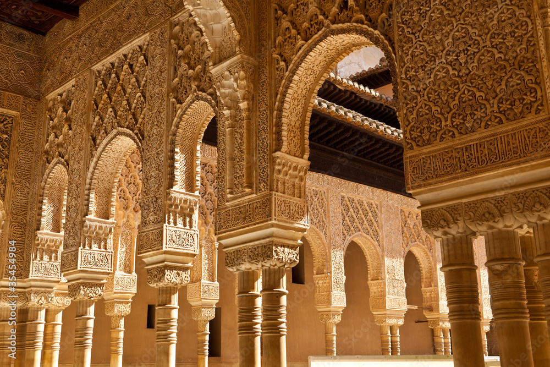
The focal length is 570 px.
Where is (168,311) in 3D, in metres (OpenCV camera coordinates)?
(-1.18, 1.42, 6.32)

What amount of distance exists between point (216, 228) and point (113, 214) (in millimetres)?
2745

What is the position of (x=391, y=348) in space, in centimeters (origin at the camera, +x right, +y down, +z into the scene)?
(256, 361, 1252)

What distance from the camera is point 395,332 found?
12234 mm

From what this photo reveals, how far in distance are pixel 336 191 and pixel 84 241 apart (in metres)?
5.94

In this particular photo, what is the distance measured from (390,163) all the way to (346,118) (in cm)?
344

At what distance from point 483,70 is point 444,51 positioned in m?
0.38

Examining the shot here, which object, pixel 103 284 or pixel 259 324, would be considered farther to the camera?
pixel 103 284

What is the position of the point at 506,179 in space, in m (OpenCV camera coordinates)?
(1.49, -0.03, 3.67)

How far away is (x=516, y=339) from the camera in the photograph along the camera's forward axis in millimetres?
3621

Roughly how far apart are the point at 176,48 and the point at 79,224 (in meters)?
2.73

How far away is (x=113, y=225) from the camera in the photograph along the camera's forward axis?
7789mm

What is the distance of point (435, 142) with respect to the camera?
405 centimetres

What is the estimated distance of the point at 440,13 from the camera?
424cm

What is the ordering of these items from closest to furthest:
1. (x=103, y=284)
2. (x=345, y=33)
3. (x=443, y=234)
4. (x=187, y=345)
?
(x=443, y=234) → (x=345, y=33) → (x=103, y=284) → (x=187, y=345)

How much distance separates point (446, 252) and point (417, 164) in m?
0.66

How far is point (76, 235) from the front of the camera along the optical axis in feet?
25.1

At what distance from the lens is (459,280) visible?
153 inches

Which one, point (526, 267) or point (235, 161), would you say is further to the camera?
point (235, 161)

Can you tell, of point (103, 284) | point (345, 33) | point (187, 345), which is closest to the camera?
point (345, 33)

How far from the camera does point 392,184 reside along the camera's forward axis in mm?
13320

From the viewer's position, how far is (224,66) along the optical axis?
18.9ft

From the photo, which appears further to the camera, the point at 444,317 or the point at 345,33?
the point at 444,317
